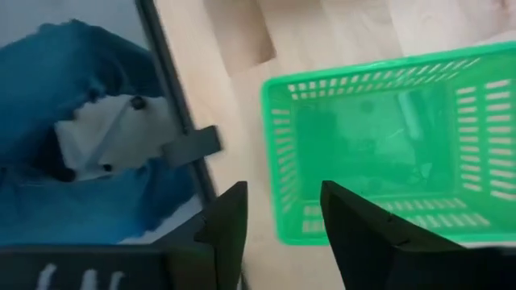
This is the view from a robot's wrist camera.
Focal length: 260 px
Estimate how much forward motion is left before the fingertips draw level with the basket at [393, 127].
Approximately 110 mm
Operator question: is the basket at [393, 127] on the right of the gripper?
Yes
